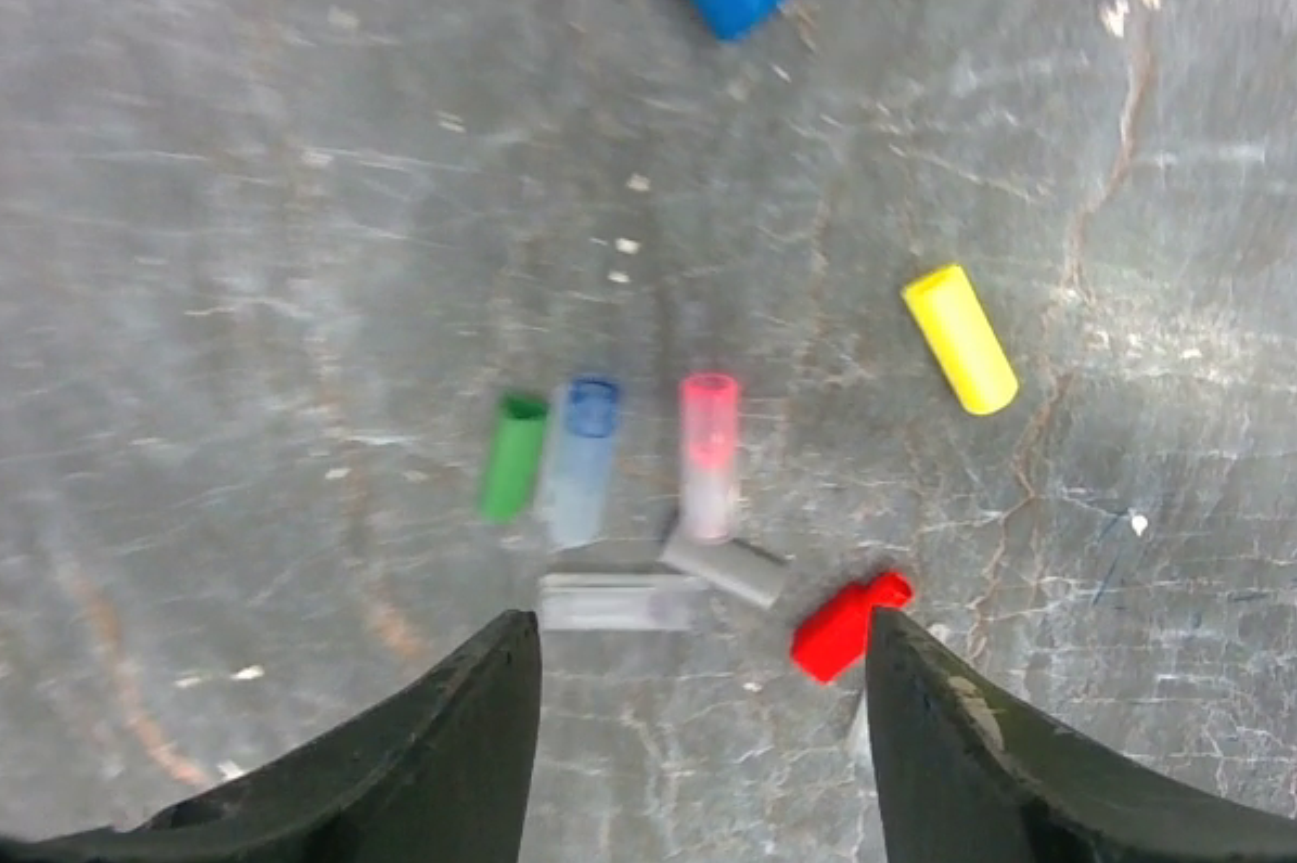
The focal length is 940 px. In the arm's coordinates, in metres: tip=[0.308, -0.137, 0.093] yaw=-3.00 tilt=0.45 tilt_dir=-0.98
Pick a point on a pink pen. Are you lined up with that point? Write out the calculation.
Pink pen: pixel (708, 389)
Going straight down, the gripper lands at: (774, 433)
Offset right in the picture ≈ -0.016 m
Offset up in the picture ≈ 0.010 m
Picture right, in the arm's axes = (cos(yaw), sin(yaw)) = (cos(-3.00), sin(-3.00)) = (-0.990, -0.141)
Picture up, in the arm's axes = (-sin(yaw), cos(yaw)) = (0.141, -0.990)
Move = offset right · picture right + offset up · picture up = -0.016 · (-0.990, -0.141) + 0.010 · (0.141, -0.990) = (0.017, -0.008) m
New position = tip + move = (0.308, -0.137) + (0.017, -0.008) = (0.325, -0.145) m
Length of the move = √(0.017² + (-0.008)²) = 0.019 m
Lined up (within 0.02 m)? 0.019 < 0.02, so yes
